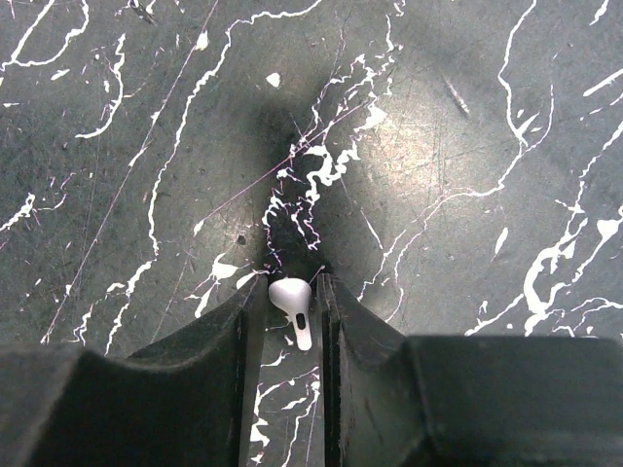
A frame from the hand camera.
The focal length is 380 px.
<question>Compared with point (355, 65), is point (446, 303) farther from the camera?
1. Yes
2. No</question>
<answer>1</answer>
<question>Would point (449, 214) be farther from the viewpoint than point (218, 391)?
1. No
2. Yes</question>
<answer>2</answer>
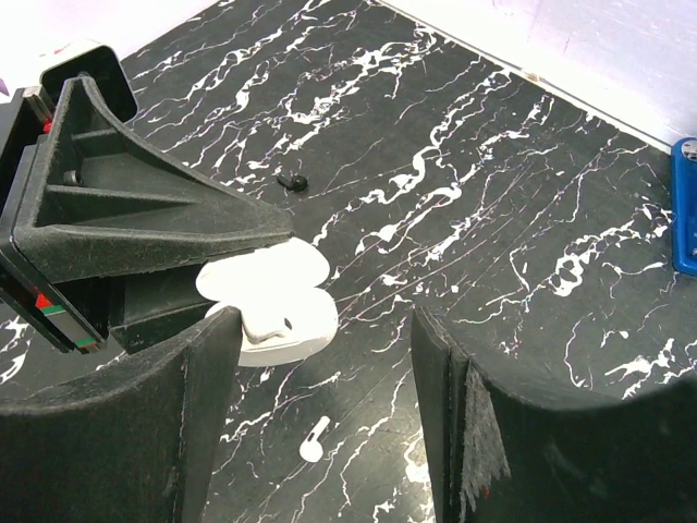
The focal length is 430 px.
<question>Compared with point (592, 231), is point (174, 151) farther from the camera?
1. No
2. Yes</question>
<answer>2</answer>
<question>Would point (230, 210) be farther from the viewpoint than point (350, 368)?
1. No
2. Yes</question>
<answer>1</answer>
